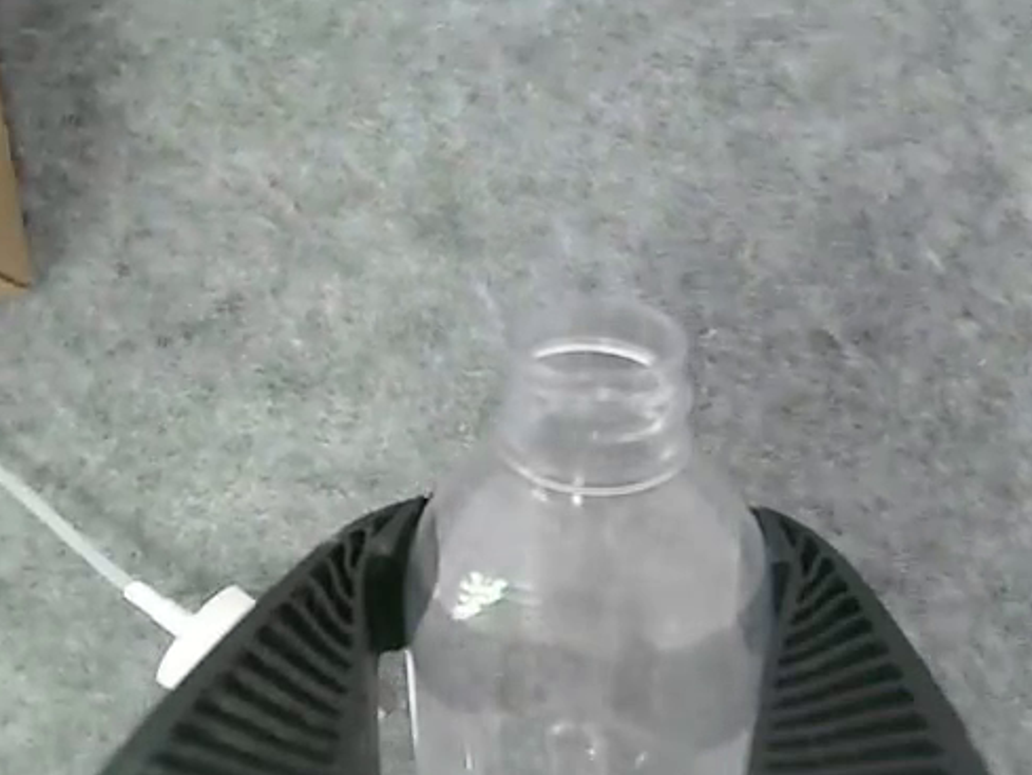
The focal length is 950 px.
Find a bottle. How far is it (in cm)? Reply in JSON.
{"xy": [520, 653], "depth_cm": 11.2}
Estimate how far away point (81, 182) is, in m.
0.226
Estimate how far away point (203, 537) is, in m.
0.212
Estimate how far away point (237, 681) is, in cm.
9.6
